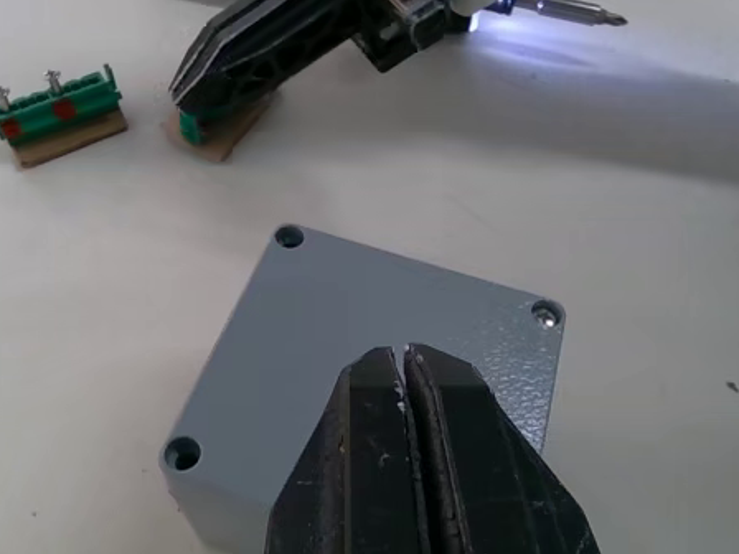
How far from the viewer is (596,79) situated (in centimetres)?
31.8

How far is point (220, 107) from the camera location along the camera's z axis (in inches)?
9.67

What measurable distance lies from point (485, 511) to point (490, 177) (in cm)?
22.2

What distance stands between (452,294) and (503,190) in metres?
0.117

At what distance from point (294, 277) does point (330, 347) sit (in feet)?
0.071

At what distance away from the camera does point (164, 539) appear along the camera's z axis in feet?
0.566

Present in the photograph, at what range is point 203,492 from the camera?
131 millimetres

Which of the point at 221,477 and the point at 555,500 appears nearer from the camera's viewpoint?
the point at 555,500

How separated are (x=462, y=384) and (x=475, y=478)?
15 millimetres

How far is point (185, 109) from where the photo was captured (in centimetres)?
24.3

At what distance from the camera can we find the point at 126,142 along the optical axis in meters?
0.261

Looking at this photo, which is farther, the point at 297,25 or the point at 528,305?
the point at 297,25

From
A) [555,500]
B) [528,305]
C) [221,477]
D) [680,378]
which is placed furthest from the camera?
[680,378]

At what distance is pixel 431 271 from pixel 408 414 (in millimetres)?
92

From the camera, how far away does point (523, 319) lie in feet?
0.525

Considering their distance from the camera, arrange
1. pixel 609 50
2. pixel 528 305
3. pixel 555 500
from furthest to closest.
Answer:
pixel 609 50 > pixel 528 305 > pixel 555 500

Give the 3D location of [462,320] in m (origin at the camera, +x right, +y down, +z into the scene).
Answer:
(0.022, 0.011, 0.158)

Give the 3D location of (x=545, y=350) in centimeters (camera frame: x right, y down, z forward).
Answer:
(4.2, 1.7, 15.6)

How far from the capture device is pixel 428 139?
11.01 inches

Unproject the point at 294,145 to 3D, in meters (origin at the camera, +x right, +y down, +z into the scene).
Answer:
(-0.031, -0.054, 0.269)

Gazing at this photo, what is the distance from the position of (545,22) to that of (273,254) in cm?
24.5

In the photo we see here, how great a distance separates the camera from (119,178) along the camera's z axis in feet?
0.821
